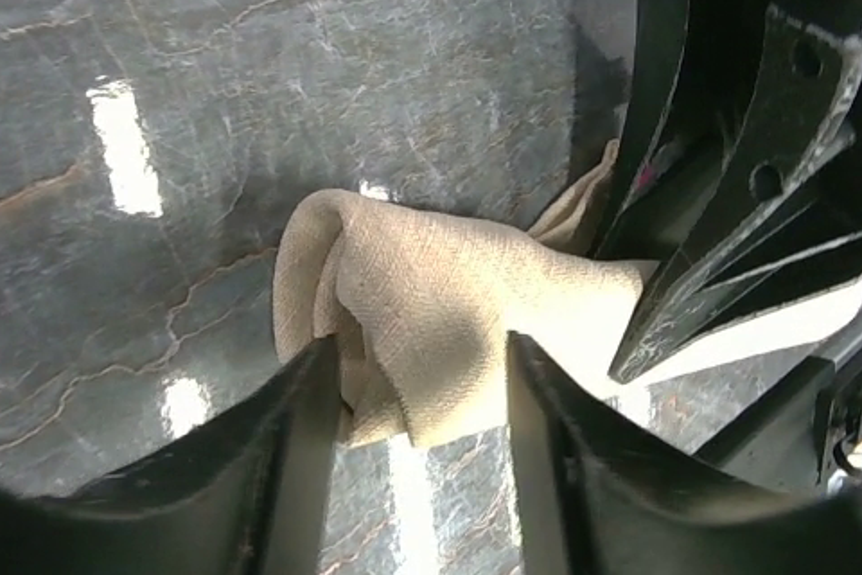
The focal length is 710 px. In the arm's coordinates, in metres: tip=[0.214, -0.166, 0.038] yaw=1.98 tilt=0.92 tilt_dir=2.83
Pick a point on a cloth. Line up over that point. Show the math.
Cloth: pixel (421, 293)
Where the gripper would land: (396, 343)
Offset right in the image ≈ 0.007 m
Offset up in the image ≈ 0.010 m
Image right, in the arm's axes = (cos(yaw), sin(yaw)) = (cos(1.98), sin(1.98)) = (-0.398, 0.917)
Image up, in the arm's axes = (-sin(yaw), cos(yaw)) = (-0.917, -0.398)
Move = offset right × image right + offset up × image up = 0.007 × (-0.398, 0.917) + 0.010 × (-0.917, -0.398) = (-0.012, 0.002) m
Target = tip + move = (0.214, -0.166) + (-0.012, 0.002) = (0.202, -0.164) m
Distance to move = √((-0.012)² + 0.002²) = 0.012 m
Lined up to begin with (within 0.02 m)? 0.012 < 0.02, so yes
